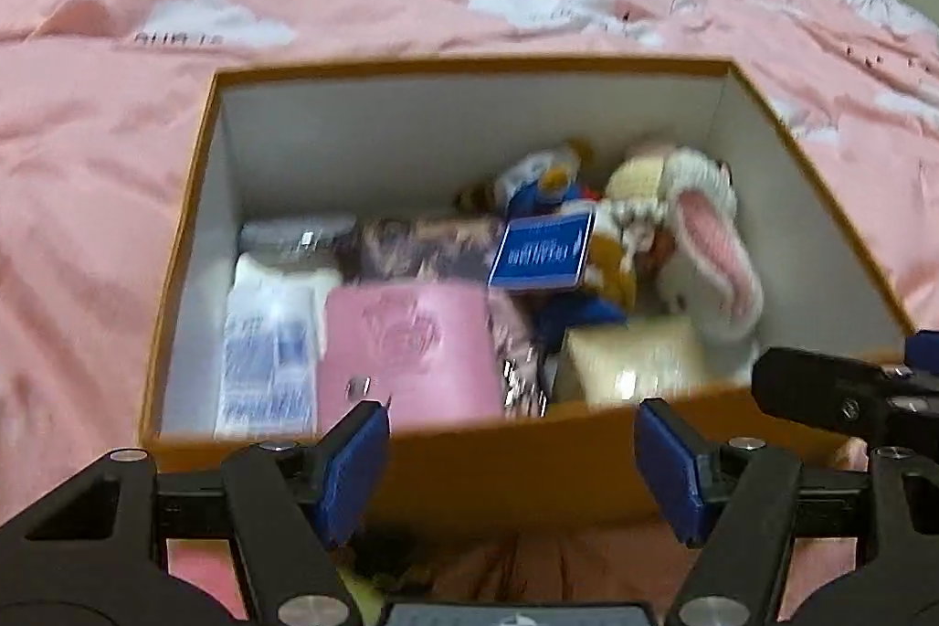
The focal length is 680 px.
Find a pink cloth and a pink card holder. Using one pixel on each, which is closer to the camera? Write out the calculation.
Pink cloth: pixel (27, 131), depth ≈ 34.3 cm
Pink card holder: pixel (403, 345), depth ≈ 28.8 cm
Compare the depths: 28.8 < 34.3
Closer: pink card holder
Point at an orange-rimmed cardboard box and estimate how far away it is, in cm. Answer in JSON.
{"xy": [363, 135], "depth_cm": 37.2}
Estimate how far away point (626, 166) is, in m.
0.39
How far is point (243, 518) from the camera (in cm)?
7.7
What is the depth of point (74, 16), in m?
0.47
